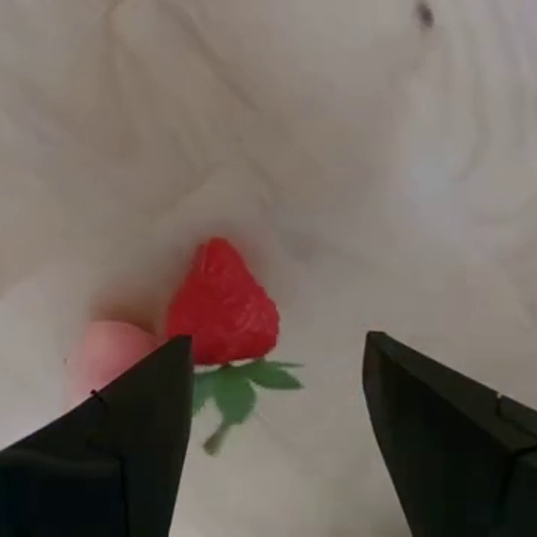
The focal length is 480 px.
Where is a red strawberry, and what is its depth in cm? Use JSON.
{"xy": [223, 312], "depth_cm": 13.4}
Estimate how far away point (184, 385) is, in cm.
9.1
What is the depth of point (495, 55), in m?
0.124
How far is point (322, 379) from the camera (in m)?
0.174
